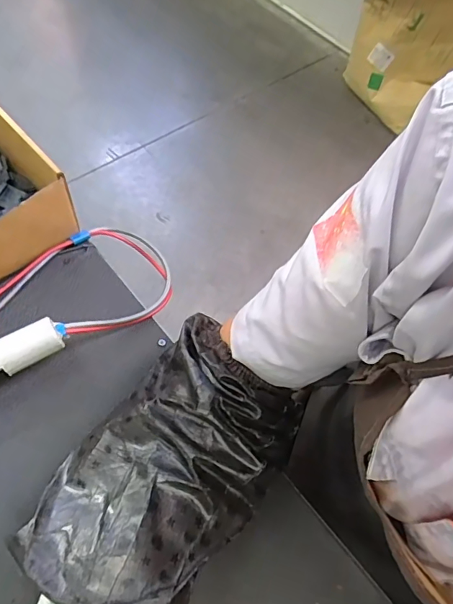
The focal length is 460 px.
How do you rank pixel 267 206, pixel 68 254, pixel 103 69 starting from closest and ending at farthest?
pixel 68 254 → pixel 267 206 → pixel 103 69

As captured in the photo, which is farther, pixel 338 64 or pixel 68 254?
pixel 338 64

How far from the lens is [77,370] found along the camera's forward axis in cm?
40.7

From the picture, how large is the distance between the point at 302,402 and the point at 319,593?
14.1 centimetres

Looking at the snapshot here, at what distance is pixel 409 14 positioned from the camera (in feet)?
5.007

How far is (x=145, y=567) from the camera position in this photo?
0.279 m

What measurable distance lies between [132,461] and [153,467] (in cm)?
1.7

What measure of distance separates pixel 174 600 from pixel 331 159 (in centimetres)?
171.0

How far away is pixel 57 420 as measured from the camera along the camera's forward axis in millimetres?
387

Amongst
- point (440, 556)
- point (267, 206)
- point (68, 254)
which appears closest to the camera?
point (440, 556)

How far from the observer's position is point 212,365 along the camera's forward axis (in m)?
0.333

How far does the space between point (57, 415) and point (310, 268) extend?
0.253m

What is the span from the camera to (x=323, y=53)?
6.635 ft

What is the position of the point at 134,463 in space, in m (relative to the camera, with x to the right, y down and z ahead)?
(-0.064, 0.113, 0.314)

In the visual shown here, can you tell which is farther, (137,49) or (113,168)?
(137,49)

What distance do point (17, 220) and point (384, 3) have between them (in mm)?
1679

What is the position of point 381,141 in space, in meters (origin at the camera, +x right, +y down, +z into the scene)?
(0.593, -0.610, 1.806)

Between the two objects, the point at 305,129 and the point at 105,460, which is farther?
the point at 305,129

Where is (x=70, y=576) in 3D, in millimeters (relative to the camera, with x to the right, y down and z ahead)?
(-93, 163, 267)

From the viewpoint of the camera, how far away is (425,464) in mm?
240

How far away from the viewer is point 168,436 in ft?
1.035

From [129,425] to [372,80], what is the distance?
1.764 meters

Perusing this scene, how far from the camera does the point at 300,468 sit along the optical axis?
16.70 inches
